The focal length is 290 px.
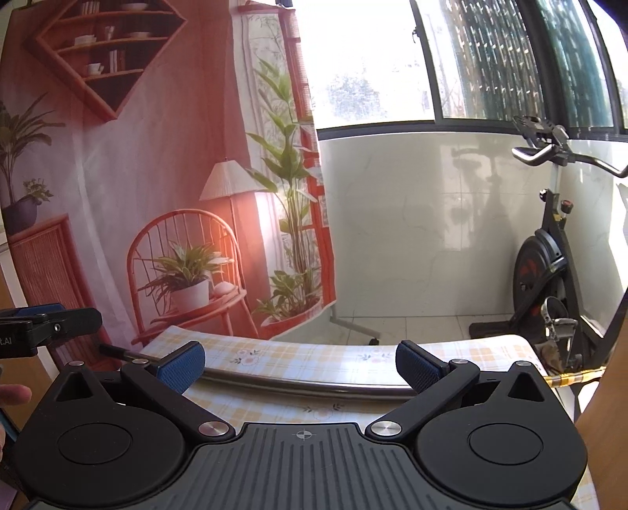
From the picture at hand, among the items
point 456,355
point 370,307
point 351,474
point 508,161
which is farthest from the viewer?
point 370,307

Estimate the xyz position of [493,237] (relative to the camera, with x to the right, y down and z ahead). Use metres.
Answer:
(0.981, -0.192, 1.256)

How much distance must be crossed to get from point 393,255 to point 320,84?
3.264 feet

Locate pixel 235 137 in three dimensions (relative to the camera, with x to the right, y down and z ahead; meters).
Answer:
(-0.230, -0.482, 0.937)

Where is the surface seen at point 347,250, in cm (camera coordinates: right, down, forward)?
(24.0, -12.8, 150.3)

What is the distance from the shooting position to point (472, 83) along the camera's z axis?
1.13 metres

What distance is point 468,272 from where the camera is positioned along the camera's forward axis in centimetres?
136.6

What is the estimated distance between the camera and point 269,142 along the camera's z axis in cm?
103.9

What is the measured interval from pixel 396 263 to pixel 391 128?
696mm

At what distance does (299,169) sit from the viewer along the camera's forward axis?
116.8 centimetres

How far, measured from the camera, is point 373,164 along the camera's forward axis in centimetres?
131.6

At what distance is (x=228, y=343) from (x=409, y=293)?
111.4 cm

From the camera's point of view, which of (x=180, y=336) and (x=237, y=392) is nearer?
(x=237, y=392)

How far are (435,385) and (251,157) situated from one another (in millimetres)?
1055

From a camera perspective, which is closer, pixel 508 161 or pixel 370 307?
pixel 508 161

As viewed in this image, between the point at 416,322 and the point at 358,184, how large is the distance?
78.8 centimetres

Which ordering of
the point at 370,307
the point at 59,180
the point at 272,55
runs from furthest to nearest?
the point at 370,307 → the point at 272,55 → the point at 59,180

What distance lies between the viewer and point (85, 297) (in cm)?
67.9

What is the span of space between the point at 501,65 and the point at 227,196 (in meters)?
1.64

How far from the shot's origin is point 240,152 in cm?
96.2

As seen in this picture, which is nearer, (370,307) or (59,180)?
(59,180)

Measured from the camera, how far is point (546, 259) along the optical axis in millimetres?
835

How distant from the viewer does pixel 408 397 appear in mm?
420
